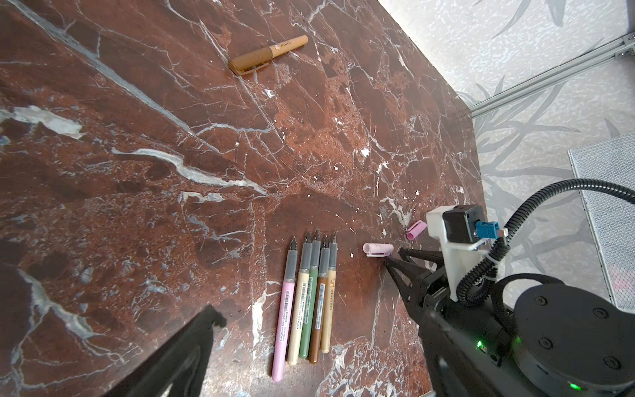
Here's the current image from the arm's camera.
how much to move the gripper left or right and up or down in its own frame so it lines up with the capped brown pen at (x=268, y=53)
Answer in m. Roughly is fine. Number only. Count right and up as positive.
(-0.05, 0.11)
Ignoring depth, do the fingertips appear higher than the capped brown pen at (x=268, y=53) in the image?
no
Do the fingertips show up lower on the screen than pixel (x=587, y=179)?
yes
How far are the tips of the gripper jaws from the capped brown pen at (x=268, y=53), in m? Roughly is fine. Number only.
0.28
